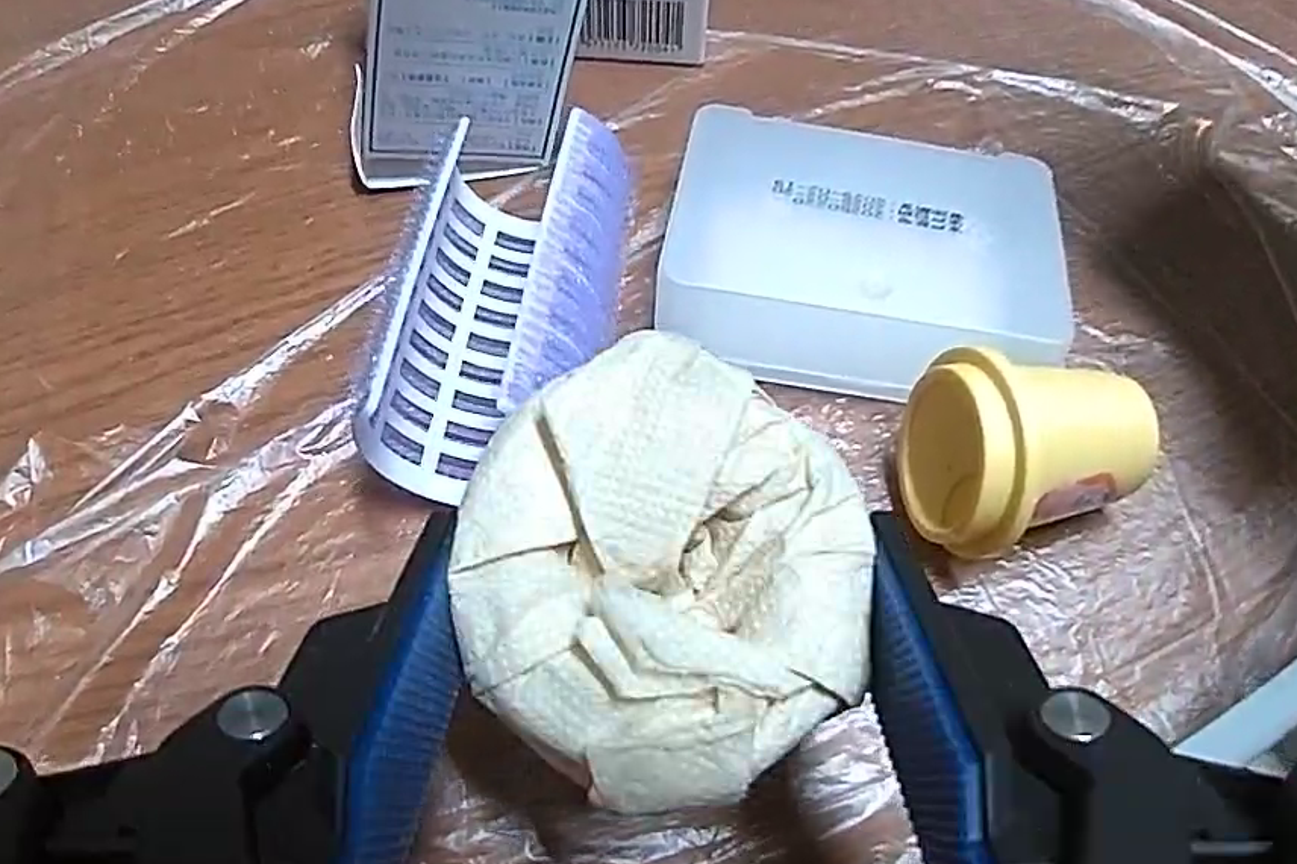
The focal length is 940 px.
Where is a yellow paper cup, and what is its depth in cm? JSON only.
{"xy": [1023, 443], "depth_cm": 13.5}
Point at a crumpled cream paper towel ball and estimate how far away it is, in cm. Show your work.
Position in the image: (659, 563)
Edge pixels: (495, 433), (824, 720)
Size in pixels = √((824 - 495)² + (720 - 433)²) = 437 px
Real size ≈ 5.0 cm
Depth = focal length · real size / size in pixels = 940 · 5.0 / 437 = 10.8 cm
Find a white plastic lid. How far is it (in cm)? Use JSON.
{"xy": [862, 244], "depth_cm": 16.9}
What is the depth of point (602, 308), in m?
0.162
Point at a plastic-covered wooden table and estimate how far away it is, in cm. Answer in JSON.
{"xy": [62, 297], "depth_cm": 18.7}
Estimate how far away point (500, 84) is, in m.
0.193
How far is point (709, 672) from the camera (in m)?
0.093
